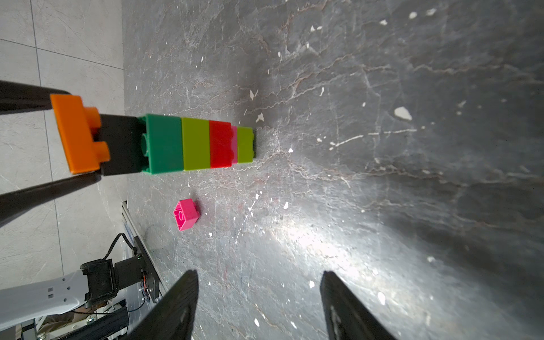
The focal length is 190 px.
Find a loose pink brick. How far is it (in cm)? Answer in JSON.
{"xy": [186, 213], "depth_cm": 27.0}
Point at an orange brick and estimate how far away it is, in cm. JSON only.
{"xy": [74, 132], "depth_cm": 8.8}
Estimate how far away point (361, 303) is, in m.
0.071
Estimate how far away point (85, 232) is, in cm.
66.2
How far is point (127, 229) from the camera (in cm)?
65.5
